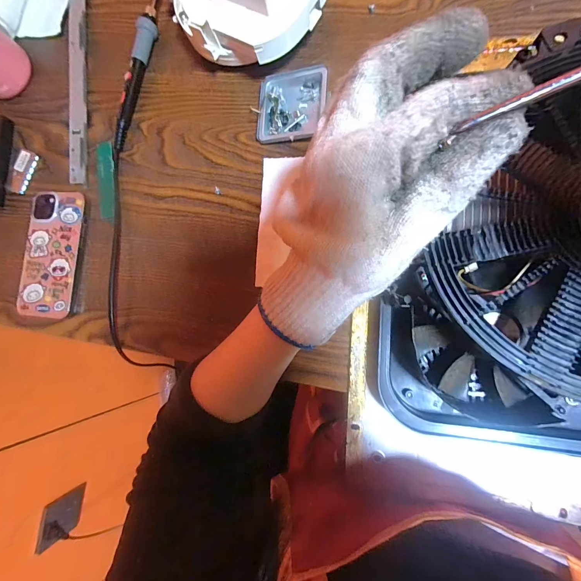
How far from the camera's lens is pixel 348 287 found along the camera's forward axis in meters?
0.150

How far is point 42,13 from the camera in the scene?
0.378 m

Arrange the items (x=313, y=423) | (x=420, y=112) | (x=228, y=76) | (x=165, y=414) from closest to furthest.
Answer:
(x=420, y=112) < (x=165, y=414) < (x=228, y=76) < (x=313, y=423)

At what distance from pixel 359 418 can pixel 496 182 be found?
0.216m

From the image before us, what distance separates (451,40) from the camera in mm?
125

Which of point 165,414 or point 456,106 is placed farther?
point 165,414

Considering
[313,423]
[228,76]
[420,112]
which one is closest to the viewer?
[420,112]

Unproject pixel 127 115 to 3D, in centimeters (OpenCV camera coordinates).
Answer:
(-18.3, -19.7, 33.7)

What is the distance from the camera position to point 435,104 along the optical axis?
118mm

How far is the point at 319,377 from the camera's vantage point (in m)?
0.285

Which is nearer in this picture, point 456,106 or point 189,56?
point 456,106

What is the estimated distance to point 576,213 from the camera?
194mm

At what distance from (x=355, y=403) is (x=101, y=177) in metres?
0.361

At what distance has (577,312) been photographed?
0.188 meters

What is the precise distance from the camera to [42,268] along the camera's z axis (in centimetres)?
33.2

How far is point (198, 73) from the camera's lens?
1.104ft

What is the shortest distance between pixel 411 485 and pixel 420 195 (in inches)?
9.95

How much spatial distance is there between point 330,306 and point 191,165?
0.838 feet

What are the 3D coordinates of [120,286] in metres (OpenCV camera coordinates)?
(-0.186, -0.004, 0.328)

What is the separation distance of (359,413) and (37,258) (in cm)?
37.9

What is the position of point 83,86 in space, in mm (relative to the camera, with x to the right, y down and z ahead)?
(-240, -236, 348)

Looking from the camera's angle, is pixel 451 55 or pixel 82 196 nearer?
pixel 451 55

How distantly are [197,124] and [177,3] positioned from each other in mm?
111
